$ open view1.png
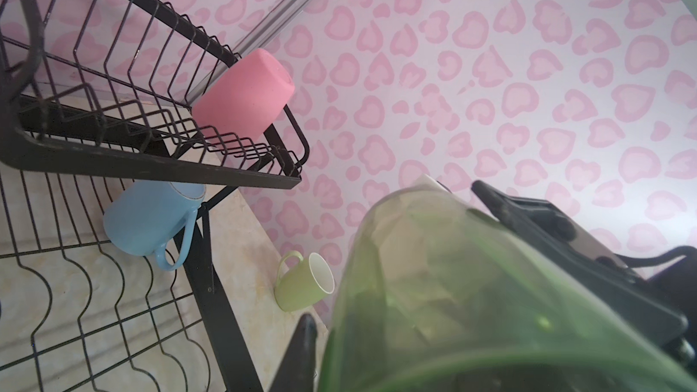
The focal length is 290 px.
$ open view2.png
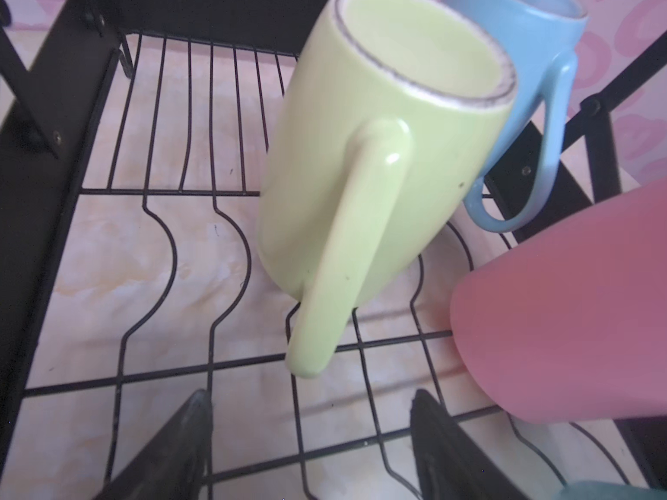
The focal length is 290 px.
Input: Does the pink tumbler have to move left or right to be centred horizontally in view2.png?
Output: Left.
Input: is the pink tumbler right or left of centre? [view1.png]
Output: Left.
